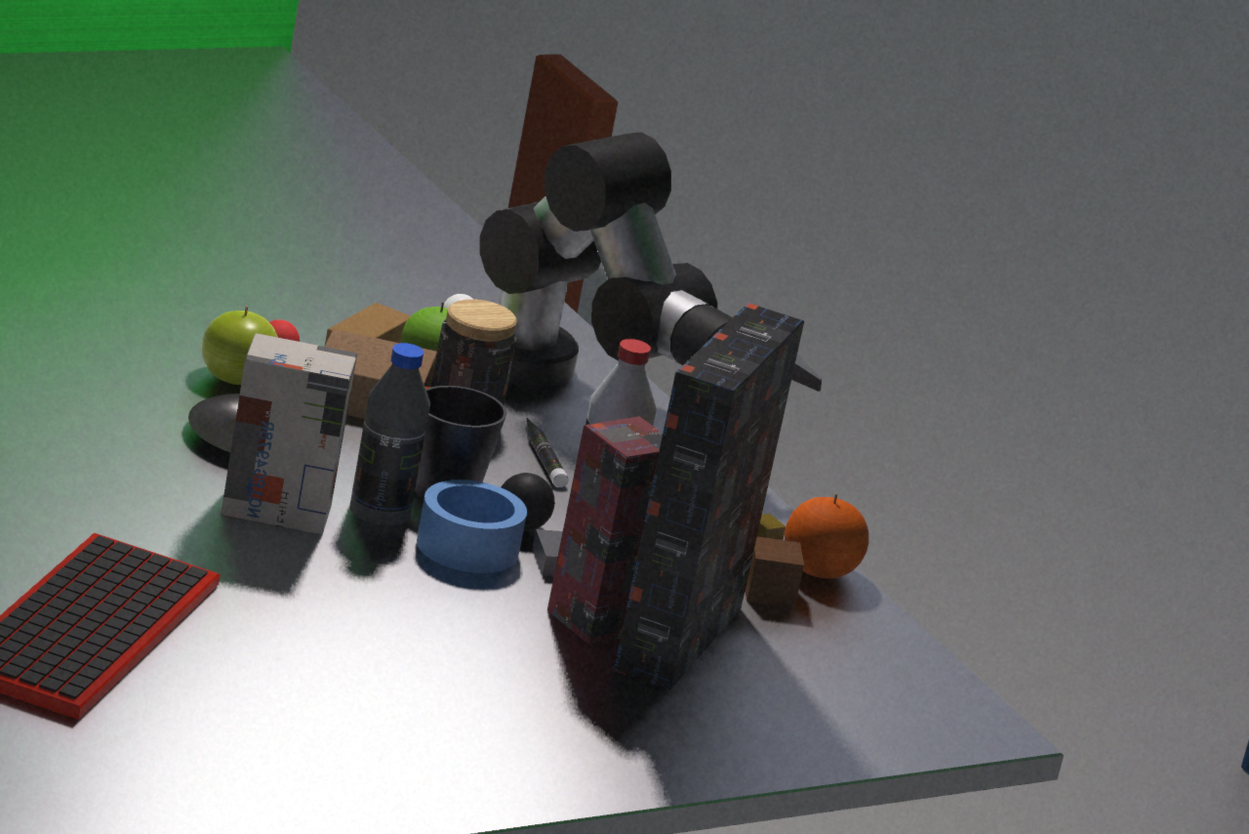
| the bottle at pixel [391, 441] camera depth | 4.00 meters. |
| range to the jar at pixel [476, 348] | 4.20 meters. |
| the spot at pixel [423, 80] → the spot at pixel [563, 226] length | 3.07 meters. |
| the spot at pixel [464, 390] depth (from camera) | 4.12 meters. |
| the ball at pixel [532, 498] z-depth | 4.05 meters. |
